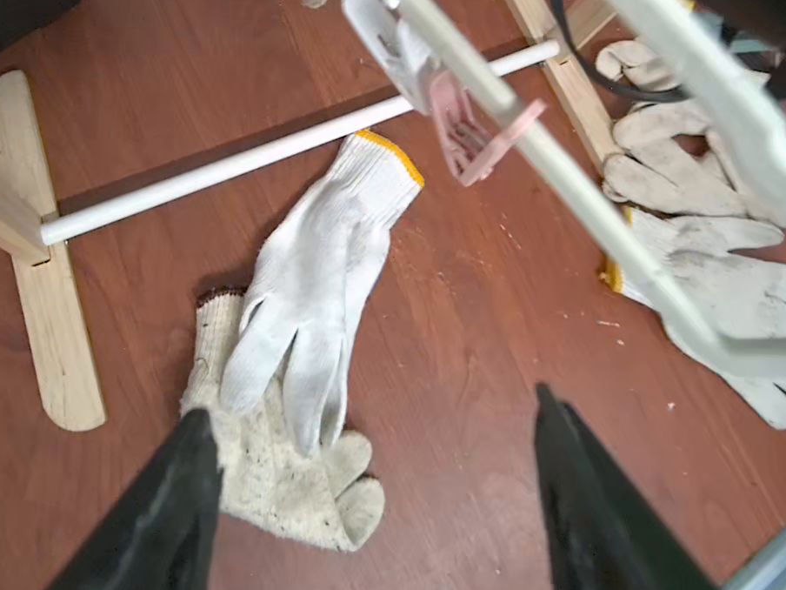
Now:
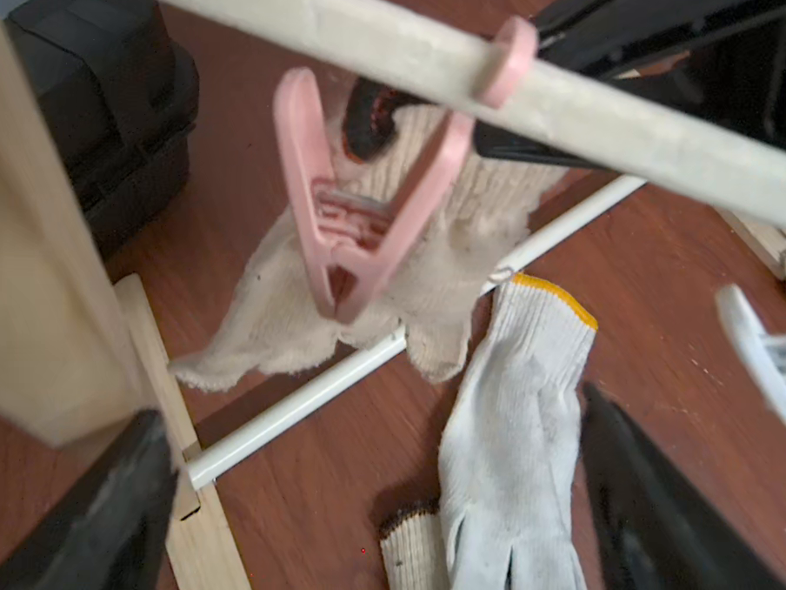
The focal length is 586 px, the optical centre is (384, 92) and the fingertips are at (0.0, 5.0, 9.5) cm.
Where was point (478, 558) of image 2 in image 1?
[267, 330]
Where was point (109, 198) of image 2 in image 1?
out of view
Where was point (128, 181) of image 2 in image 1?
out of view
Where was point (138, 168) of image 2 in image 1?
out of view
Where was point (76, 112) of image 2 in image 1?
out of view
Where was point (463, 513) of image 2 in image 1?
[263, 297]
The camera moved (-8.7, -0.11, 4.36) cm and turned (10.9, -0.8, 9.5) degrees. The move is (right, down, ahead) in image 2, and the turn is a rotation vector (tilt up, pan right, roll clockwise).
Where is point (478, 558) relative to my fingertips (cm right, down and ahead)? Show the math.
Match in image 1: (267, 330)
Lens distortion: small
With the camera's turn undone = (267, 330) rotated by (-10.9, 0.8, -9.5) degrees = (318, 489)
Shift in x = 318 − 478 = -160 px
Pixels from centre = 318 − 384 = -66 px
Depth = (focal length × move right − pixels from centre × move ahead) / shift = (586 × (-8.7) − (-66) × 4.36) / (-160) = (-5098.2 − (-287.76)) / (-160) = -4810.44 / (-160) = 30.1 cm
Right of the camera ≈ 4.9 cm
Down from the camera ≈ 22.4 cm
From the fingertips = (right, down, depth) − fingertips = (4.9, 22.4, 30.1) − (0.0, 5.0, 9.5) = (4.9, 17.4, 20.6) cm
Between the fingers? no
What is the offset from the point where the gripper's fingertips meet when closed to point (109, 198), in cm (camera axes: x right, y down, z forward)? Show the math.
Match in image 1: out of view, so can't triangulate
Depth by eye ≈ 29.7 cm
Right of the camera ≈ -13.9 cm
Down from the camera ≈ 5.0 cm
From the fingertips = (right, down, depth) − fingertips = (-13.9, 5.0, 29.7) − (0.0, 5.0, 9.5) = (-13.9, 0.0, 20.2) cm
Between the fingers? no
